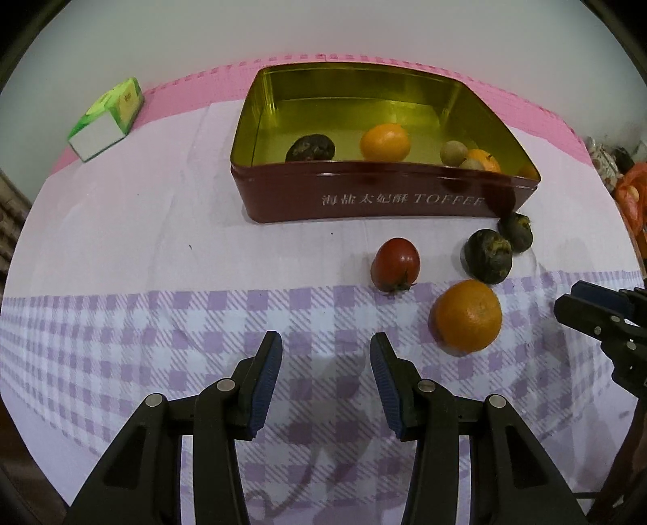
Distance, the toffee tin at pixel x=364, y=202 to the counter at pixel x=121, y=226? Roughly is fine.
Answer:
roughly 8 inches
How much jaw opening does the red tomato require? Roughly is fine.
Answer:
roughly 1 inch
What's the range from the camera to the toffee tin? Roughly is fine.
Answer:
roughly 6 inches
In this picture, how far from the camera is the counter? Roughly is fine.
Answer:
roughly 7 inches
